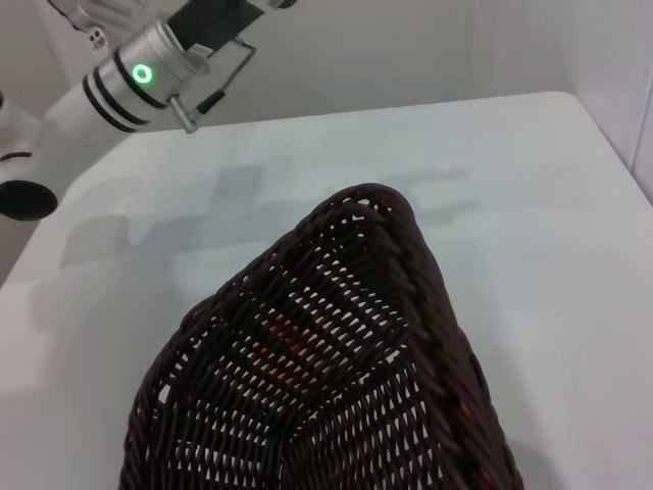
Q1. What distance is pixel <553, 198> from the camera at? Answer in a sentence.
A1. From the look of it, pixel <553, 198> is 0.624 m from the camera.

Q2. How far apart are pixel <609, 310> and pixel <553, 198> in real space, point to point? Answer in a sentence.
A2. The straight-line distance between pixel <609, 310> and pixel <553, 198> is 0.162 m.

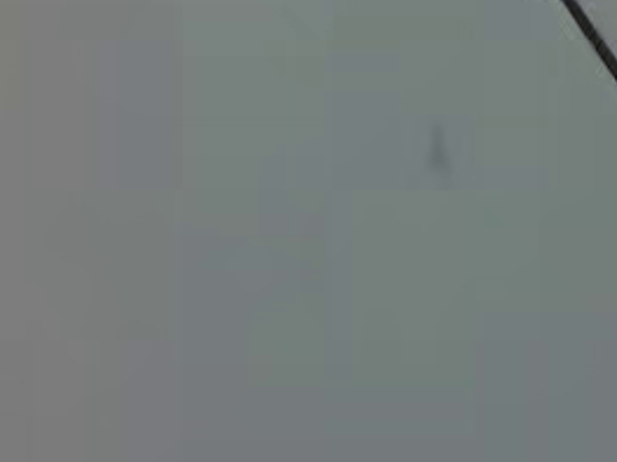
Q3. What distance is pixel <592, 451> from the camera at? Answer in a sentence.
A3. From the look of it, pixel <592, 451> is 0.354 m from the camera.

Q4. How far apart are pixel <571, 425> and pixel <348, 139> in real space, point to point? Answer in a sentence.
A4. The straight-line distance between pixel <571, 425> and pixel <348, 139> is 0.104 m.

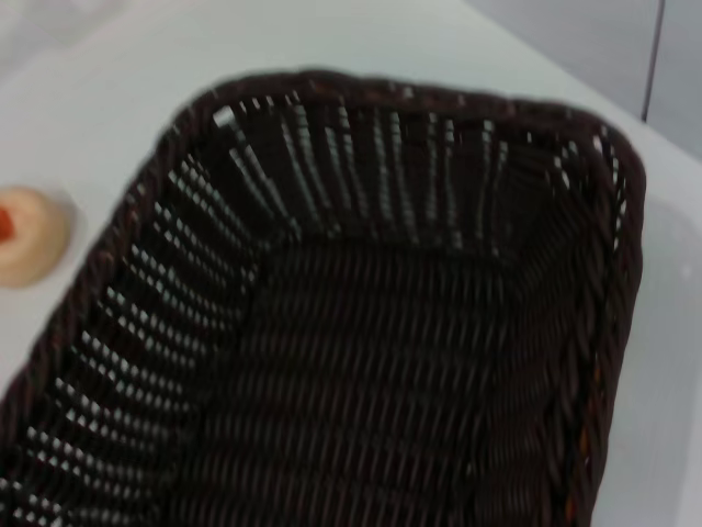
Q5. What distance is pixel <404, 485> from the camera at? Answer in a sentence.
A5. From the look of it, pixel <404, 485> is 0.314 m from the camera.

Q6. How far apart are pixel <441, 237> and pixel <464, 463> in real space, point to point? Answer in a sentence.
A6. The straight-line distance between pixel <441, 237> and pixel <464, 463> is 0.121 m.

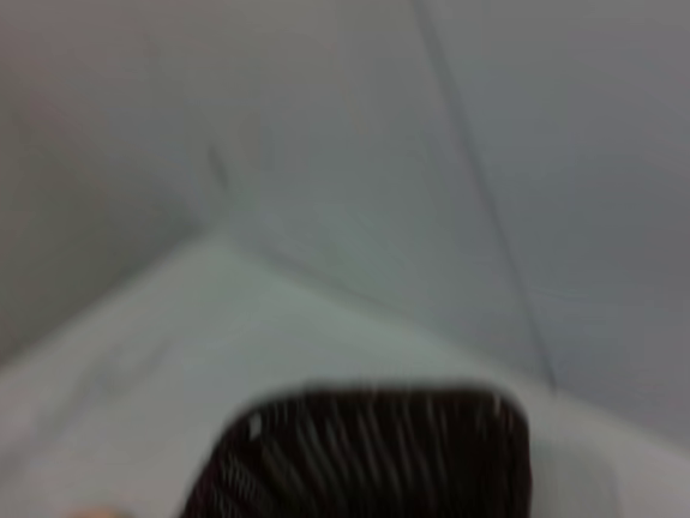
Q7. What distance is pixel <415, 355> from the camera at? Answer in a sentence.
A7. From the look of it, pixel <415, 355> is 0.642 m from the camera.

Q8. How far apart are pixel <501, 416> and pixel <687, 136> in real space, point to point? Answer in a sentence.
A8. The straight-line distance between pixel <501, 416> and pixel <687, 136> is 0.203 m.

